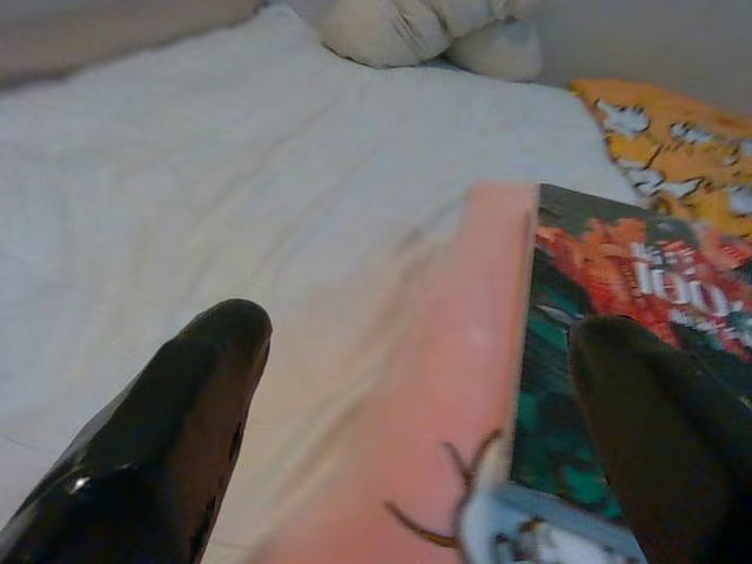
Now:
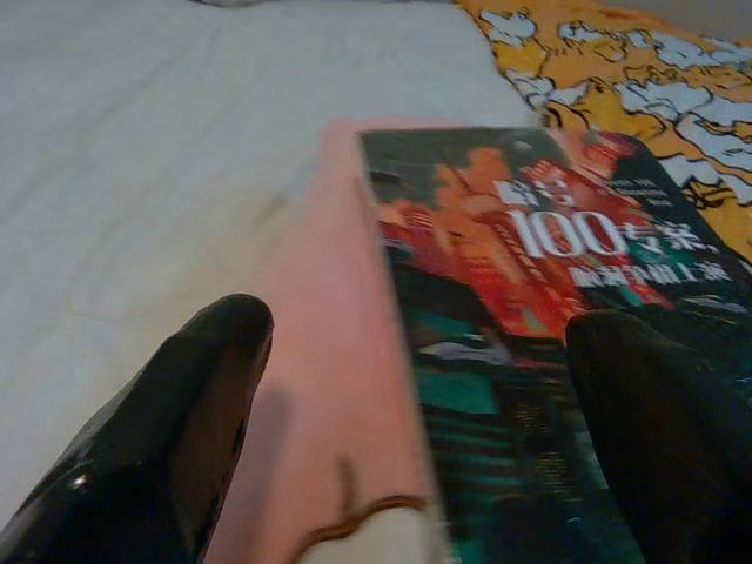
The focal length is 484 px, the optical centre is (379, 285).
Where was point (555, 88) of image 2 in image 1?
[664, 181]
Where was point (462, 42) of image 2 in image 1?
[578, 127]
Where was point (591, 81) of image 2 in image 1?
[701, 181]
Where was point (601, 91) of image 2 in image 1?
[710, 190]
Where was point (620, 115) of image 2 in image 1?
[728, 216]
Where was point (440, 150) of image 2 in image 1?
[592, 213]
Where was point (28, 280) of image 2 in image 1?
[227, 258]
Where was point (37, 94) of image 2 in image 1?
[230, 119]
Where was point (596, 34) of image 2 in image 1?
[707, 138]
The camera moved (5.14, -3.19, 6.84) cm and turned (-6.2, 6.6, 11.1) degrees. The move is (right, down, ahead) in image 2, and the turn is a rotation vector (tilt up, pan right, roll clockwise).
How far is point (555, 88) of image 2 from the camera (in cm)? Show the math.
In image 1: (664, 181)
Lens distortion: small
With the camera's turn undone = (664, 181) rotated by (6.2, -6.6, -11.1) degrees = (573, 85)
Shift in x = 573 - 555 = 18 px
Pixels from centre = 573 - 379 = 194 px
Depth = (focal length * move right - pixels from centre * move ahead) / shift = (484 * 5.14 - 194 * 6.84) / 18 = (2487.76 - 1326.96) / 18 = 1160.8 / 18 = 64.5 cm
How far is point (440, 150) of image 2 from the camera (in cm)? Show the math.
In image 1: (592, 213)
Lens distortion: small
With the camera's turn undone = (592, 213) rotated by (6.2, -6.6, -11.1) degrees = (511, 129)
Shift in x = 511 - 440 = 71 px
Pixels from centre = 511 - 379 = 132 px
Depth = (focal length * move right - pixels from centre * move ahead) / shift = (484 * 5.14 - 132 * 6.84) / 71 = (2487.76 - 902.88) / 71 = 1584.88 / 71 = 22.3 cm
